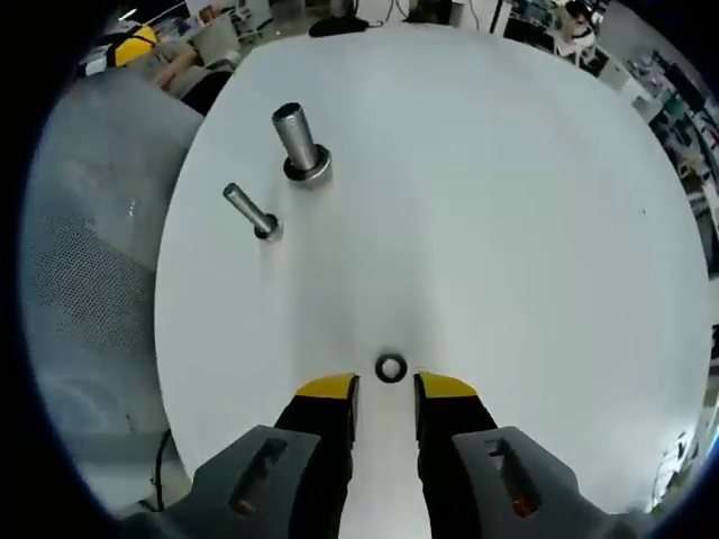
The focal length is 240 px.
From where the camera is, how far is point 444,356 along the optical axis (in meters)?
0.136

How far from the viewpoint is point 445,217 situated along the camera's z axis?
0.522 ft

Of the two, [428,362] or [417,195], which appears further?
[417,195]

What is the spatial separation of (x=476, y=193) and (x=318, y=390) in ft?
0.545

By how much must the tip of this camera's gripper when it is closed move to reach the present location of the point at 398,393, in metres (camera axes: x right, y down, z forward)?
(0.002, 0.020, 0.003)

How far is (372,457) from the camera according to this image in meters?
0.119

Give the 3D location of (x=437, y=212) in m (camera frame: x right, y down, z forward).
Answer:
(0.043, -0.040, 0.160)

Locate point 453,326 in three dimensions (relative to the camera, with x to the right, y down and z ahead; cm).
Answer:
(4.8, 3.5, 14.0)

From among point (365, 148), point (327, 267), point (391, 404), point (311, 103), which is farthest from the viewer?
point (311, 103)

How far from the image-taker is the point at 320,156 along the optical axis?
0.149 m

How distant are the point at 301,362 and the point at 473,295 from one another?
0.118 meters

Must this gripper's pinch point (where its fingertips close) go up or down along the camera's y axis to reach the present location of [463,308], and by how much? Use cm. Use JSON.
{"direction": "up", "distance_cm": 3.1}

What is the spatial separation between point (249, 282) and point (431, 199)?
143 mm

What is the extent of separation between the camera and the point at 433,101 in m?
0.194

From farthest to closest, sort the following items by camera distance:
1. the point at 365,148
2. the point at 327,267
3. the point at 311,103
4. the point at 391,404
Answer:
the point at 311,103 > the point at 365,148 > the point at 327,267 > the point at 391,404

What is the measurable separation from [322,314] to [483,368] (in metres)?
0.109

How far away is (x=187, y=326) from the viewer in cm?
14.4

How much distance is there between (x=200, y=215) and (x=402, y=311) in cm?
19.2

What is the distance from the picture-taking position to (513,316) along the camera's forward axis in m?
0.140

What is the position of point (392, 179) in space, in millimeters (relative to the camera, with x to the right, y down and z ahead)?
(13, -68, 168)

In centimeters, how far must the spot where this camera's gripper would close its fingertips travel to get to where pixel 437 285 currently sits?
5.6

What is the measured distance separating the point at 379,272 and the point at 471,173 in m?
0.110

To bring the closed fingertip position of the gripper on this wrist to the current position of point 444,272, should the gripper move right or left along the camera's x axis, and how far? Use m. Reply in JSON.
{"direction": "right", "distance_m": 0.033}

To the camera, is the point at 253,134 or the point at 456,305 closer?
the point at 456,305

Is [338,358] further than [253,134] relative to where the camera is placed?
No

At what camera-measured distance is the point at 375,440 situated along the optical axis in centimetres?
12.3

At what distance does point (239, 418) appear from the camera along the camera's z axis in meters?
0.126
